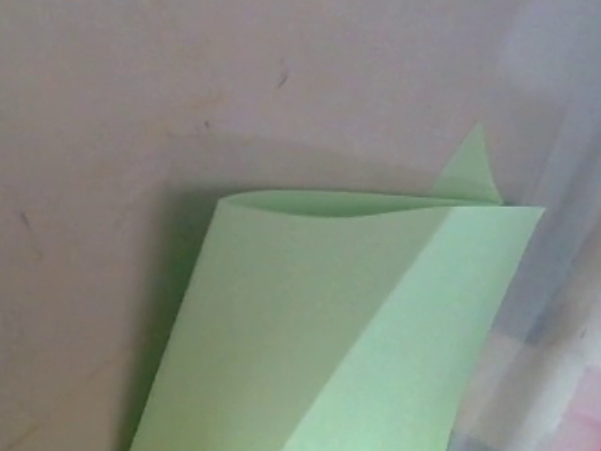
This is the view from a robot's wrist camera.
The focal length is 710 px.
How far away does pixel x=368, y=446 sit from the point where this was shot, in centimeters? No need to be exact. approx. 12 centimeters
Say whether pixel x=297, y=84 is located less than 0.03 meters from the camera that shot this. nope
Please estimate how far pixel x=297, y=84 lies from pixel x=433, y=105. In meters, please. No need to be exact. approx. 0.03 meters
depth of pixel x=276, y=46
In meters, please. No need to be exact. approx. 0.07 meters
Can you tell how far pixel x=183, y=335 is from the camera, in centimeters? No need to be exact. approx. 7 centimeters
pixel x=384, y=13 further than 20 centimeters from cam nope
